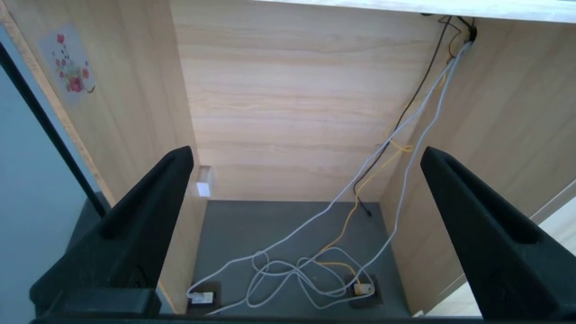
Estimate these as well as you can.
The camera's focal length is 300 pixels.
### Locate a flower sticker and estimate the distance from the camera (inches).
(72,63), 14 inches

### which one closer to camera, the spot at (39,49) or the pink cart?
Can't see any pink cart.

